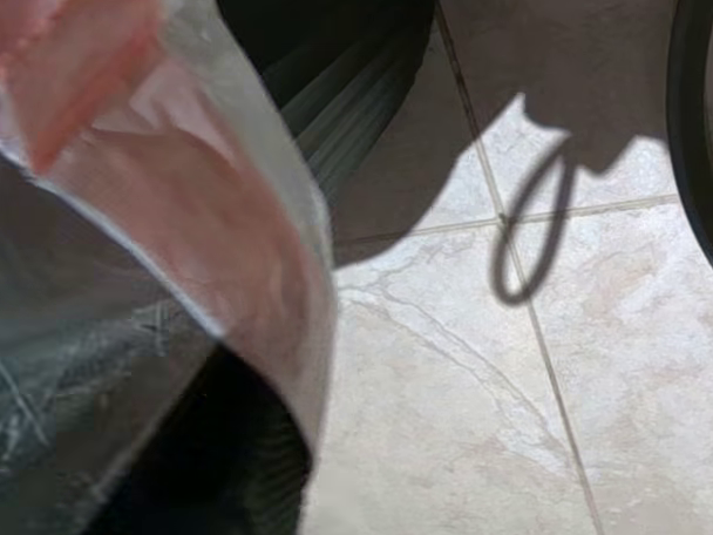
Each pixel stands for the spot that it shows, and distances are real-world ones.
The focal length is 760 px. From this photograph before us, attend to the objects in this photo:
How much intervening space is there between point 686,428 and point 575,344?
0.067 meters

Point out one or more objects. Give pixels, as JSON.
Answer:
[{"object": "grey hoop", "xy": [694, 162]}]

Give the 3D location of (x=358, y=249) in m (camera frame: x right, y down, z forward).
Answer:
(0.002, -0.008, 0.346)

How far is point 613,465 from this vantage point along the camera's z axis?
0.350 m

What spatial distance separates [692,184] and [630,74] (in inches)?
1.79

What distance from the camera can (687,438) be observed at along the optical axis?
1.065ft

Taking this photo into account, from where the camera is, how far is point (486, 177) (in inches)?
11.92

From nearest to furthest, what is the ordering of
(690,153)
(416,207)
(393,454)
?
(690,153) < (416,207) < (393,454)

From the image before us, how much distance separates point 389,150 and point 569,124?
7.6 centimetres

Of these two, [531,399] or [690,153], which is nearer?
[690,153]

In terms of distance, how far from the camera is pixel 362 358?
37.8 cm

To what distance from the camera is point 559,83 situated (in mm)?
272

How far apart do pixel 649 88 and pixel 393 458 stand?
0.239 metres

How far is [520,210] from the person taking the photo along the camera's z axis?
30.3 cm

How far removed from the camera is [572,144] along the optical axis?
281 mm

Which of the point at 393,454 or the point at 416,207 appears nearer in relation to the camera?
the point at 416,207

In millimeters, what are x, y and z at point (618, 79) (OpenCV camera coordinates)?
(94, -68, 262)

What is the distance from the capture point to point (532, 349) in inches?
13.17
